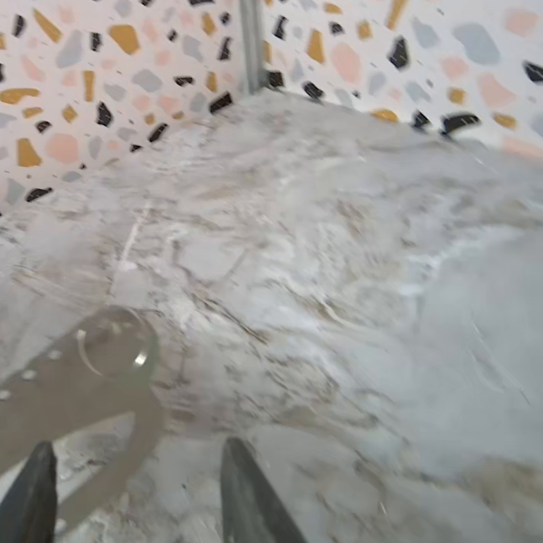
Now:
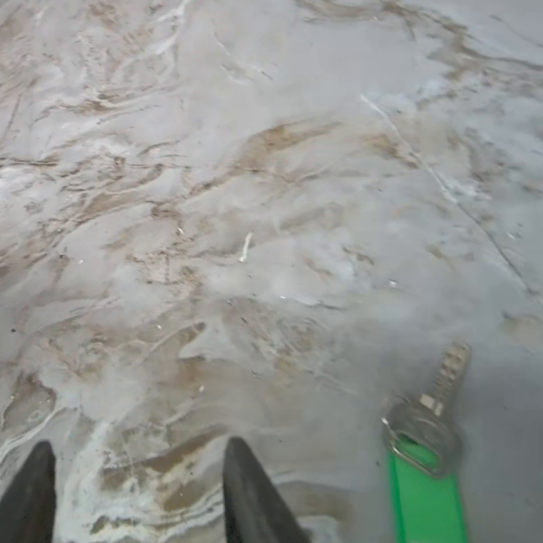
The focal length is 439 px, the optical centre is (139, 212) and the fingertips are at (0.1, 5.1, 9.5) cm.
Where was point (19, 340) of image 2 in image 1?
[187, 501]
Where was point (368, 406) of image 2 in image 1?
out of view
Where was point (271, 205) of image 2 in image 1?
out of view
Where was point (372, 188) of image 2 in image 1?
out of view
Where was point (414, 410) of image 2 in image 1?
out of view
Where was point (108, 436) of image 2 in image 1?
out of view
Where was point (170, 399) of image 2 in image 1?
out of view
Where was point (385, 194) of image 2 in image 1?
out of view
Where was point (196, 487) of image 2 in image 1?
out of view
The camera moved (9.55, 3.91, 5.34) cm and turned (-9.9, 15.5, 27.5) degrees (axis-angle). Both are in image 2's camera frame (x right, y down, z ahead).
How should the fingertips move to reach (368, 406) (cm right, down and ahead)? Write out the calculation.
Same point in image 1: out of view, so can't triangulate
Depth ≈ 18.6 cm
Right of the camera ≈ 9.7 cm
Down from the camera ≈ 7.7 cm
Offset = (right, down, depth) - fingertips = (9.7, 7.7, 18.6) - (0.1, 5.1, 9.5) = (9.6, 2.6, 9.1) cm
Would the fingertips close on that exact spot? no
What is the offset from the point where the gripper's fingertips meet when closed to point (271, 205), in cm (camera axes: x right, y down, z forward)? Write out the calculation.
Same point in image 1: out of view, so can't triangulate
Depth ≈ 25.7 cm
Right of the camera = (x - centre x) * depth / focal length = (271 - 139) * 25.7 / 439 = 7.7 cm
Down from the camera = (y - centre y) * depth / focal length = (205 - 212) * 25.7 / 439 = -0.4 cm
Offset = (right, down, depth) - fingertips = (7.7, -0.4, 25.7) - (0.1, 5.1, 9.5) = (7.6, -5.5, 16.2) cm
Would the fingertips close on that exact spot? no
